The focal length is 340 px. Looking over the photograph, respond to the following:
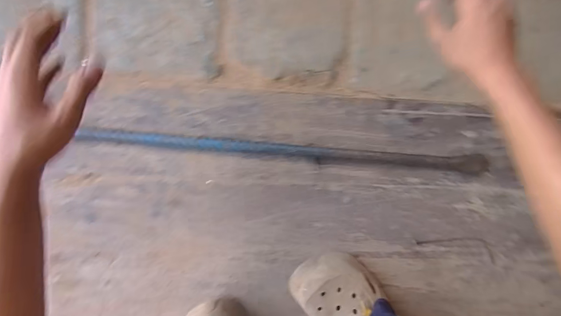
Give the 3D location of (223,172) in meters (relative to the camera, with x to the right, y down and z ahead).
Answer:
(-0.092, 0.023, 0.556)

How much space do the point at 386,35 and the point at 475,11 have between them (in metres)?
0.21

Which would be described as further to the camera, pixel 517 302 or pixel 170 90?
pixel 517 302

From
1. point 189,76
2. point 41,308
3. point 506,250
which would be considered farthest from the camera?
point 506,250

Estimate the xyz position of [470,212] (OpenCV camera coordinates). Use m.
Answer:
(0.337, 0.097, 0.602)

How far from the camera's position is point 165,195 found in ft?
1.84

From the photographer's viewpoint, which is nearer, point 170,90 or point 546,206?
point 546,206

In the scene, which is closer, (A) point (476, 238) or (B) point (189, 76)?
(B) point (189, 76)

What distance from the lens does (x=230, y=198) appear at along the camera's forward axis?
565mm

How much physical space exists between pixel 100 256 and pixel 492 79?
1.986 ft

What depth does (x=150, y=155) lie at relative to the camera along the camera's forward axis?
1.796ft

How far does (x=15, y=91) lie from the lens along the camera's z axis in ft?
0.93

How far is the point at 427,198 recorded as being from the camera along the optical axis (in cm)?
59.0

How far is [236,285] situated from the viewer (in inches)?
23.02

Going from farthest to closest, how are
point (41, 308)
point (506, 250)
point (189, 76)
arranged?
point (506, 250)
point (189, 76)
point (41, 308)

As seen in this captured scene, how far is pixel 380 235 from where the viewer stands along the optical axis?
0.59 meters

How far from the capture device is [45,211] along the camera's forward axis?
21.47 inches

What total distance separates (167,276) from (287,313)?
212 mm

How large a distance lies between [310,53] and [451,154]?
0.985 feet

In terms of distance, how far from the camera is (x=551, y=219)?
1.067 feet

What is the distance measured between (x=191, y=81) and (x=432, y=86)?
15.29 inches

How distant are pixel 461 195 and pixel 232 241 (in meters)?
0.41

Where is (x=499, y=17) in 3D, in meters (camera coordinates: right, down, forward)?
(0.226, -0.145, 0.345)
